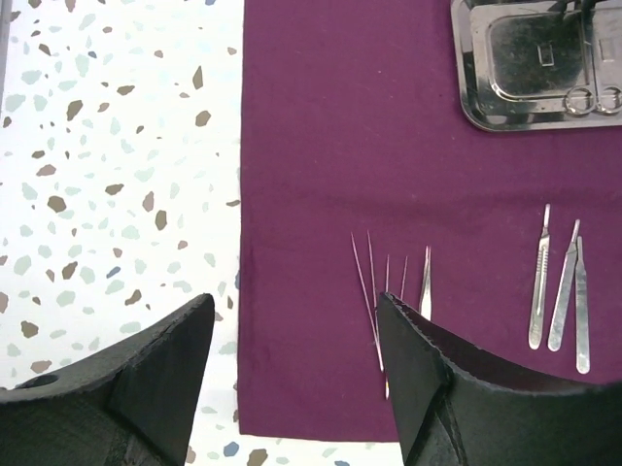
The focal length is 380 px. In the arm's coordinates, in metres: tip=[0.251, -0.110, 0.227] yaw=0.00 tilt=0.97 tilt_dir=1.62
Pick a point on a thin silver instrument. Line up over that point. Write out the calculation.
Thin silver instrument: at (536, 322)
Where the gripper would land: (321, 291)
Offset right in the picture ≈ 0.199 m
Offset up in the picture ≈ -0.029 m
Picture right, in the arm's axes = (cos(yaw), sin(yaw)) = (cos(0.00), sin(0.00)) = (1.000, 0.000)
Picture up, in the arm's axes = (-sin(yaw), cos(yaw)) = (0.000, 1.000)
Move = offset right · picture right + offset up · picture up = 0.199 · (1.000, 0.000) + (-0.029) · (0.000, 1.000) = (0.199, -0.029) m
New position = tip + move = (0.251, -0.110) + (0.199, -0.029) = (0.450, -0.139) m
Length of the move = √(0.199² + (-0.029)²) = 0.201 m
Already lined up (within 0.02 m)? 0.201 ≥ 0.02, so no
